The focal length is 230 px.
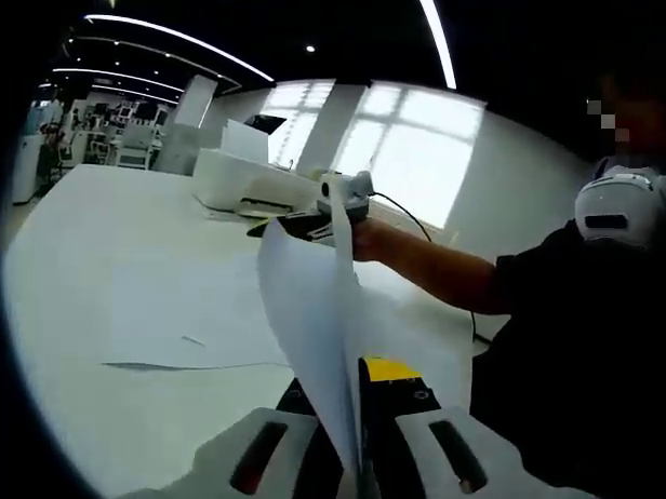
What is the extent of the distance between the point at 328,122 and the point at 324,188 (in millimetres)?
3369

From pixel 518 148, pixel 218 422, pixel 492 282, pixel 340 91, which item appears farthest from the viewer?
pixel 340 91

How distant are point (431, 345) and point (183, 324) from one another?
317 mm

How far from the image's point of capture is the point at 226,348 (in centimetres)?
16.9

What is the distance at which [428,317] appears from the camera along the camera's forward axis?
38.9cm

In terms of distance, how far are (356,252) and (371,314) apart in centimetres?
10.6

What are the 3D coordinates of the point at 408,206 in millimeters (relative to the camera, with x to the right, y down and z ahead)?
(896, -516, 2602)

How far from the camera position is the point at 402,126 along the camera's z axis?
8.477 ft

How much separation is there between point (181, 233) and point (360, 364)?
14.76 inches

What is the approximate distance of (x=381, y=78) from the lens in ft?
8.751

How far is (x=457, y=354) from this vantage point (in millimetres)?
281

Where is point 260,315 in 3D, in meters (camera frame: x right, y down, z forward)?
(-0.081, 0.072, 0.234)

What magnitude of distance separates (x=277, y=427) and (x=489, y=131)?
3.092 metres

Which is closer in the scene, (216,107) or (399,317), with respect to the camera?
(399,317)

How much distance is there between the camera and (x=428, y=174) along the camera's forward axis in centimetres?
245.3

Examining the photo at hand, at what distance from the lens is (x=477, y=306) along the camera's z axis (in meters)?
0.340

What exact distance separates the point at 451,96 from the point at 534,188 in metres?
1.588

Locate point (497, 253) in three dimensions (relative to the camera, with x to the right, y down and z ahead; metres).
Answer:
(1.810, 0.040, 2.041)

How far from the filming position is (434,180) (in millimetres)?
2423

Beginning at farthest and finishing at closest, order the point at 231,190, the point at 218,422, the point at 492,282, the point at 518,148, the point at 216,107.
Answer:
the point at 216,107 → the point at 518,148 → the point at 231,190 → the point at 492,282 → the point at 218,422

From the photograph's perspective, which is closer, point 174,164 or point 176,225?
point 176,225

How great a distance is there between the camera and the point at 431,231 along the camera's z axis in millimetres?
2461

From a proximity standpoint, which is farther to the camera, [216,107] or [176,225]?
[216,107]
